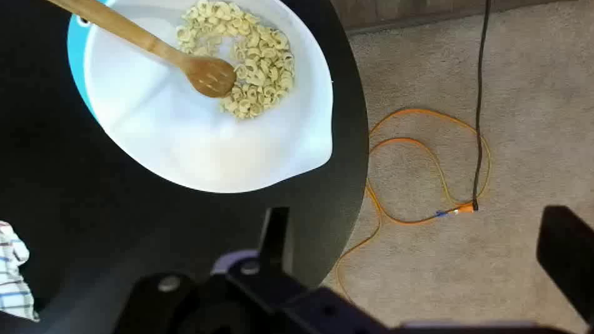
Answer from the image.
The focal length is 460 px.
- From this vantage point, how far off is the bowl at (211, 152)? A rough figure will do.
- That's 67 cm.
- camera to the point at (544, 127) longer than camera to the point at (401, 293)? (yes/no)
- No.
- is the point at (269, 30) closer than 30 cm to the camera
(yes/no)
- No.
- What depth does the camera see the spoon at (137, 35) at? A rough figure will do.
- It's 55 cm away.
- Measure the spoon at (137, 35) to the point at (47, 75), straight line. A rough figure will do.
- ~27 cm
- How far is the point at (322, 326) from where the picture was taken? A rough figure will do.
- 9 cm, roughly.
